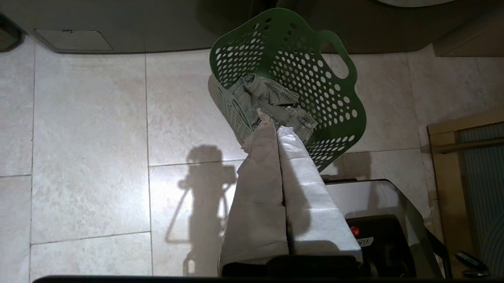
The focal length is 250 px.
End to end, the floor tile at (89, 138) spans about 22.6 inches.
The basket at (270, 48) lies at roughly 30.2 inches from the camera.
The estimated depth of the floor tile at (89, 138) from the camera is 31.1 inches.
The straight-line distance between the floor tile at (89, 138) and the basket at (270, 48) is 24.6 inches.
